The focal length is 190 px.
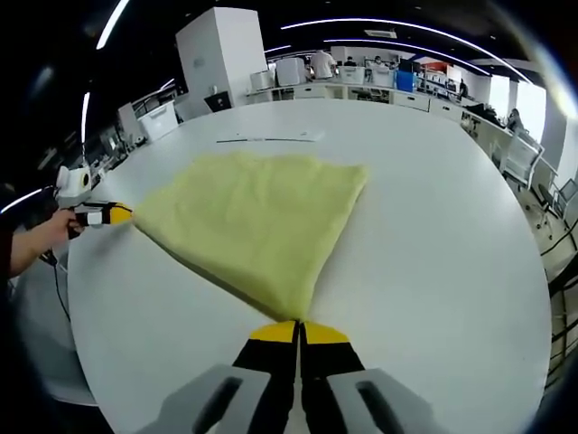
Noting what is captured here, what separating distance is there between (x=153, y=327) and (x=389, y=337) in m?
0.20

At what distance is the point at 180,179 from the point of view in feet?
1.02

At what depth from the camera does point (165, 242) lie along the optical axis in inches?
7.69

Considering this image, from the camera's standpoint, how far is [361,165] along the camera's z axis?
25.6cm

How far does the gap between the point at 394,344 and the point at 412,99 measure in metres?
2.22

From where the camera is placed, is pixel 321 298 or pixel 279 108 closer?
pixel 321 298

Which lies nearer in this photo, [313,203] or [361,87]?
[313,203]

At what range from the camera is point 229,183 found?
25.6 centimetres

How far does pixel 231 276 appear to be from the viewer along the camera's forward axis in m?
0.15

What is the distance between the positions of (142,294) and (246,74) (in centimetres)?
321.8

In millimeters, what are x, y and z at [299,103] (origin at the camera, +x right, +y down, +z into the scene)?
(13, -572, 702)

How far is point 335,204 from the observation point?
0.19 metres

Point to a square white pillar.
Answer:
(222, 54)

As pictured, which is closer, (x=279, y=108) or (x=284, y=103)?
(x=279, y=108)

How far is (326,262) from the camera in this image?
0.15 m

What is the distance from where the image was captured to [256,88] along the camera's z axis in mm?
1996

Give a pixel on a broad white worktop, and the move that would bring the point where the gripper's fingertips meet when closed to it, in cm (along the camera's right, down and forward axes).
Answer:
(433, 271), offset (10.7, -2.2, 0.4)

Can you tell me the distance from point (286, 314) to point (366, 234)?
10.2 centimetres

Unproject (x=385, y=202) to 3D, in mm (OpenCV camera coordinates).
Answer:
(100, -35, 197)
